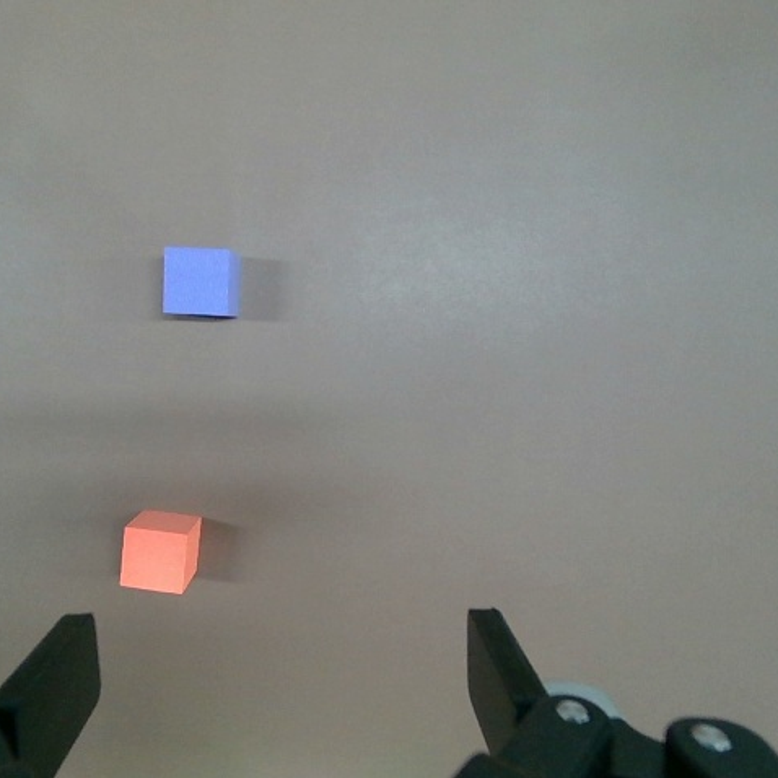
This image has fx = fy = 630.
[INFO] the orange block at pixel (x=160, y=544) real width: 0.07 m.
[INFO] required jaw opening for the blue block at pixel (x=202, y=277): 0.07 m.
[INFO] range to the orange block at pixel (x=160, y=544): 0.60 m.
[INFO] 3D distance between the blue block at pixel (x=202, y=277) and the orange block at pixel (x=160, y=544): 0.26 m.
[INFO] camera-to-blue block at pixel (x=202, y=277) distance: 0.57 m.
